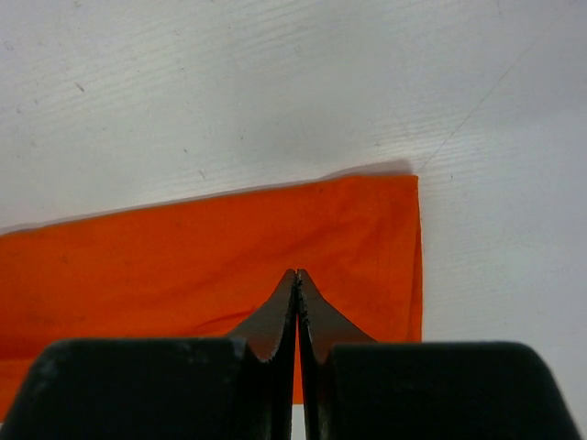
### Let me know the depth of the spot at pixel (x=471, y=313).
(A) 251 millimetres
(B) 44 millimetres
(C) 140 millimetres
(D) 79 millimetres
A

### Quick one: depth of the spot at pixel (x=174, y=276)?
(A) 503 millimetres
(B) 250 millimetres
B

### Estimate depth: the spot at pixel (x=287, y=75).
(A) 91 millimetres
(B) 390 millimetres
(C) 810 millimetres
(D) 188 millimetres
D

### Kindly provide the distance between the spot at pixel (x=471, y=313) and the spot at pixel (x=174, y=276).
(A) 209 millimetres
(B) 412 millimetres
A

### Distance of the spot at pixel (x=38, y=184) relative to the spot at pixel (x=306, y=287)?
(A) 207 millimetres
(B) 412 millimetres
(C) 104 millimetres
A

